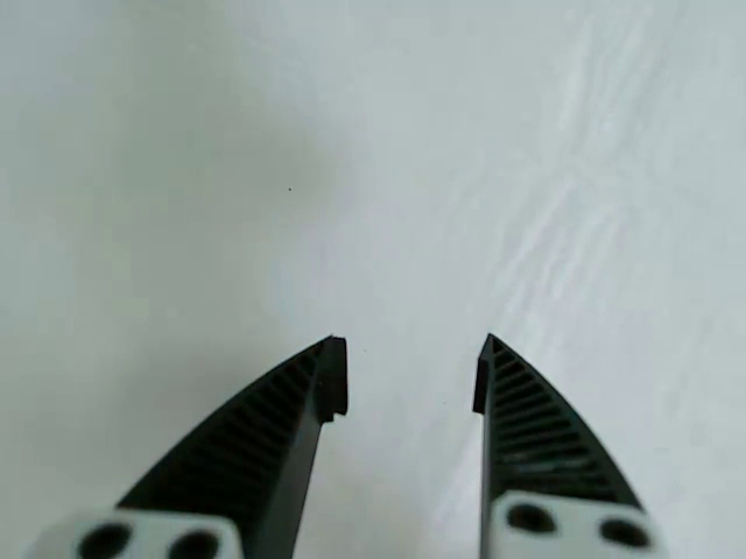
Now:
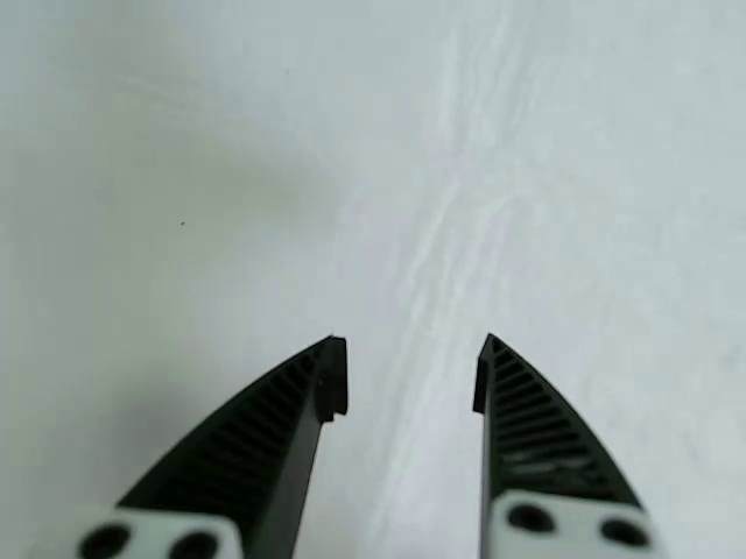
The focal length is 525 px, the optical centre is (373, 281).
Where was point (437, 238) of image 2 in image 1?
[542, 234]
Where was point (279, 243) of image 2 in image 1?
[382, 221]
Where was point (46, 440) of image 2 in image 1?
[130, 384]
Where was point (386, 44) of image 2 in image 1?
[515, 38]
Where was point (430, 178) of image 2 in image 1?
[543, 174]
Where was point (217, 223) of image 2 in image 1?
[324, 194]
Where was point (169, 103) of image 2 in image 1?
[291, 72]
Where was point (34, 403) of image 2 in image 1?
[123, 347]
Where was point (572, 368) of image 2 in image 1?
[663, 378]
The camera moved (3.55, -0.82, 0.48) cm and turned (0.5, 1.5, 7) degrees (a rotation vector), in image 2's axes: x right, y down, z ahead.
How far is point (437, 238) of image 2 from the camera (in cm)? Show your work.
In image 1: (542, 234)
Lens distortion: small
Without the rotation = (542, 234) rotated by (-0.5, -1.5, -7) degrees = (520, 220)
Shift in x = 520 - 437 = 83 px
Pixels from centre = 520 - 373 = 147 px
Depth = (focal length × move right - pixels from centre × move ahead) / shift = (525 × 3.55 - 147 × 0.48) / 83 = (1863.75 - 70.56) / 83 = 1793.19 / 83 = 21.6 cm
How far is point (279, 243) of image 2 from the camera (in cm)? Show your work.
In image 1: (382, 221)
Lens distortion: small
Without the rotation = (382, 221) rotated by (-0.5, -1.5, -7) degrees = (361, 226)
Shift in x = 361 - 279 = 82 px
Pixels from centre = 361 - 373 = -12 px
Depth = (focal length × move right - pixels from centre × move ahead) / shift = (525 × 3.55 - (-12) × 0.48) / 82 = (1863.75 - (-5.76)) / 82 = 1869.51 / 82 = 22.8 cm
